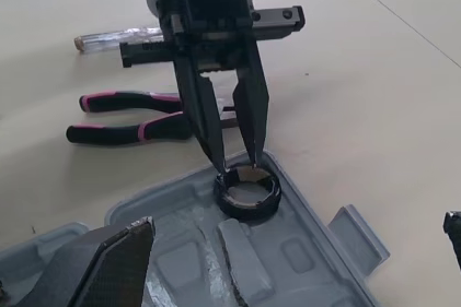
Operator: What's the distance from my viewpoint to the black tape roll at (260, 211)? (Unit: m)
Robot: 0.275 m.
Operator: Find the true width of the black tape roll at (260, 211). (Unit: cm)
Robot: 4.3 cm.
